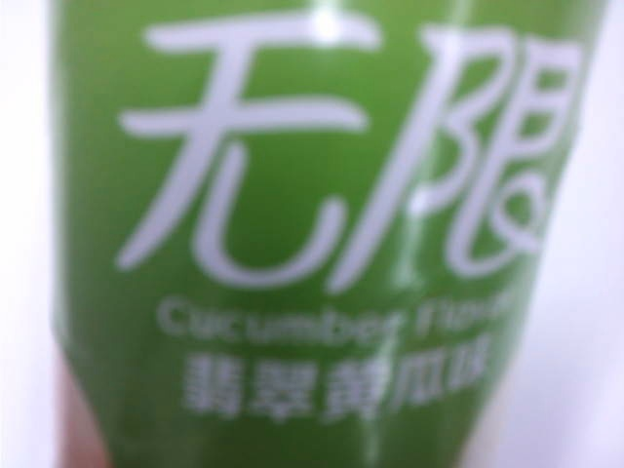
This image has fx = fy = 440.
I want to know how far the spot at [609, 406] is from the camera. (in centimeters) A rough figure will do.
10cm.
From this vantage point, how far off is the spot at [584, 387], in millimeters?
100mm.
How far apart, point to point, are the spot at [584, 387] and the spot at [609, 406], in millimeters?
7mm.
